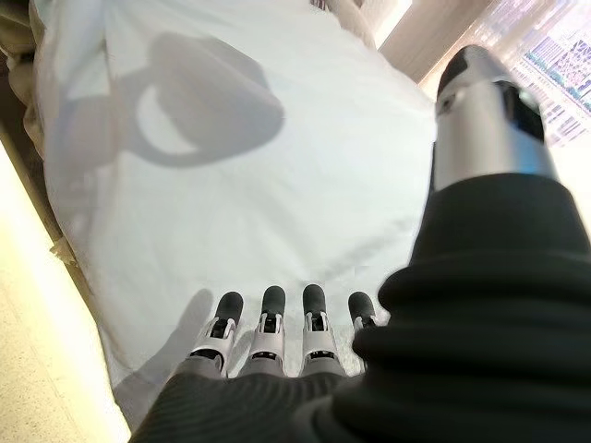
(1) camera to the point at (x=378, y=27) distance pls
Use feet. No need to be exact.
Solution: 8 feet
